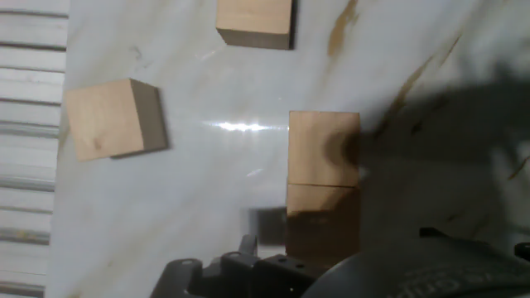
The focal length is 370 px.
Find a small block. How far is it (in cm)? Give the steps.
Pixel: (323, 131)
Endpoints: (322, 185), (325, 112)
Size in pixels = √((325 − 322)² + (185 − 112)²) = 73 px
Physical size ≈ 4.9 cm
Distance from the camera = focal length × physical size / size in pixels = 370 × 4.9 / 73 = 24.8 cm
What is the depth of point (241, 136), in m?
0.30
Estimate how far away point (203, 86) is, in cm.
30.3
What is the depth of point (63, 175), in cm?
30.8
